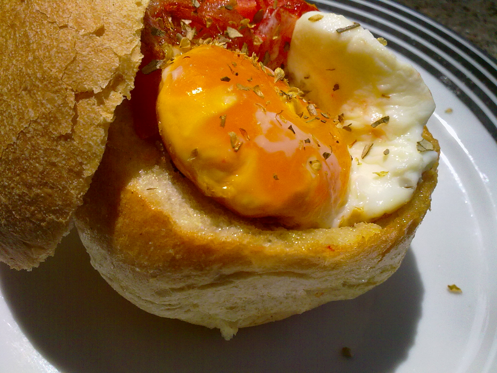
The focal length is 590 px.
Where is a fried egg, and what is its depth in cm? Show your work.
Pixel: (295, 133)
Edges: (158, 119), (421, 133)
Apparent span = sqrt((421 - 158)**2 + (133 - 119)**2) = 263 px
Actual span ~ 6.9 cm
Distance from the camera = focal length * actual span / apparent span = 590 * 6.9 / 263 = 15.5 cm
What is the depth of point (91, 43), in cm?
13.5
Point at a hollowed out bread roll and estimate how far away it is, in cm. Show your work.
Pixel: (225, 244)
Edges: (76, 219), (394, 271)
Apparent span = sqrt((394 - 76)**2 + (271 - 219)**2) = 322 px
Actual span ~ 8.1 cm
Distance from the camera = focal length * actual span / apparent span = 590 * 8.1 / 322 = 14.8 cm
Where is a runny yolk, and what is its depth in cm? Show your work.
Pixel: (252, 139)
Edges: (164, 70), (338, 208)
Apparent span = sqrt((338 - 164)**2 + (208 - 70)**2) = 222 px
Actual span ~ 5.4 cm
Distance from the camera = focal length * actual span / apparent span = 590 * 5.4 / 222 = 14.4 cm
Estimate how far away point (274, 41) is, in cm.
17.2
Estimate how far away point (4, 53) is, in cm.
14.3
